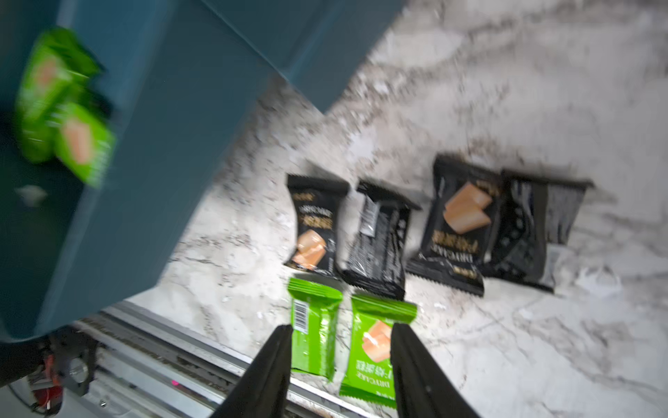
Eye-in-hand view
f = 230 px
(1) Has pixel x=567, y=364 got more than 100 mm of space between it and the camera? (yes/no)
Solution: yes
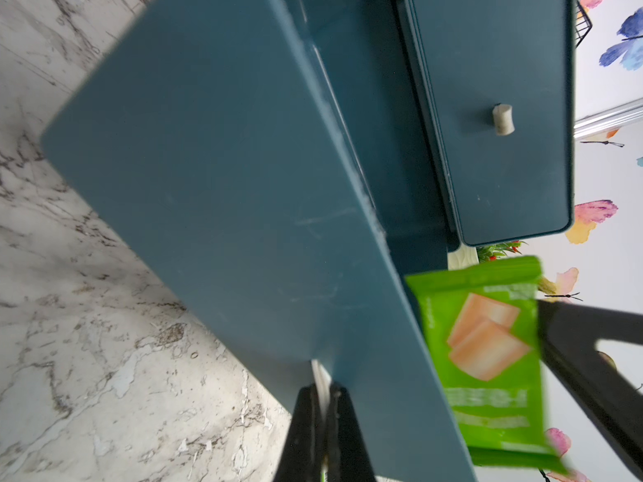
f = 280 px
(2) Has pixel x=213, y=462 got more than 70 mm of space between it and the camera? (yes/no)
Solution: yes
